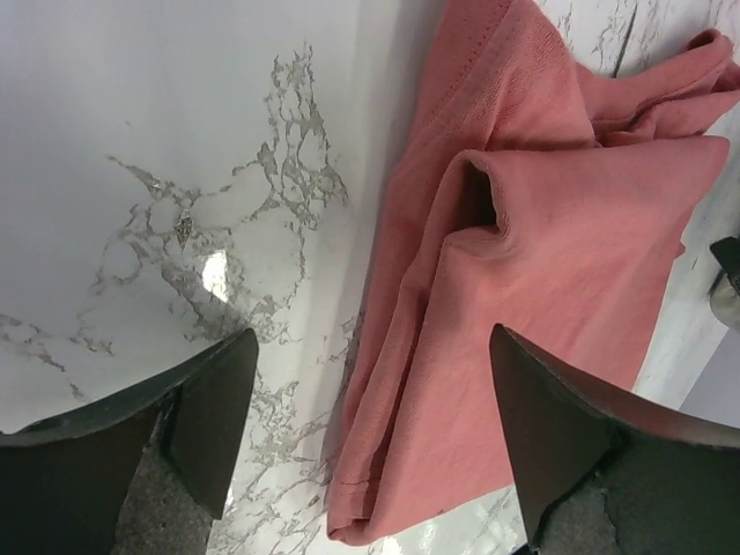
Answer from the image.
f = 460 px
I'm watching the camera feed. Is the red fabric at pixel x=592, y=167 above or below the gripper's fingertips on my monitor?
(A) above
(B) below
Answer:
A
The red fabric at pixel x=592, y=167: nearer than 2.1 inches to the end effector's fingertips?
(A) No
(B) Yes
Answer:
A
